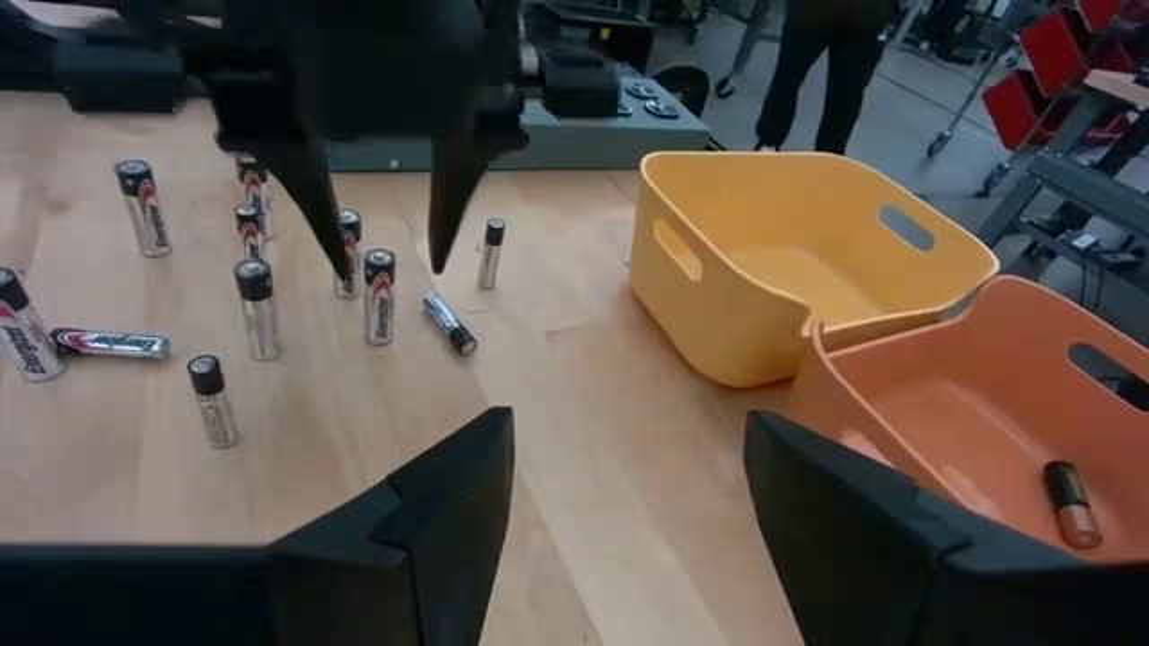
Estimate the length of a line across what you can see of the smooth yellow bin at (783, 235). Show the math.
Real size: about 21.5 cm
Edge pixels: (631, 270), (997, 270)
Apparent size = 997 - 631 = 366 px
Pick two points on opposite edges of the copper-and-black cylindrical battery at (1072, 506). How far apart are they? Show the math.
Real size: about 4.8 cm
Edge pixels: (1057, 461), (1086, 548)
Apparent size = sqrt((1086 - 1057)^2 + (548 - 461)^2) = 92 px
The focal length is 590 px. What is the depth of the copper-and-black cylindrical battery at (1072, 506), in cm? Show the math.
Depth = focal length * real size / apparent size = 590 * 4.8 / 92 = 30.8 cm
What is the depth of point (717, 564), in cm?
24.0
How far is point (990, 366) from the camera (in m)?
0.345
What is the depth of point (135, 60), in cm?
16.9
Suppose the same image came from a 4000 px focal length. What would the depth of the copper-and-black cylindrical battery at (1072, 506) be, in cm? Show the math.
Depth = focal length * real size / apparent size = 4000 * 4.8 / 92 = 208.7 cm
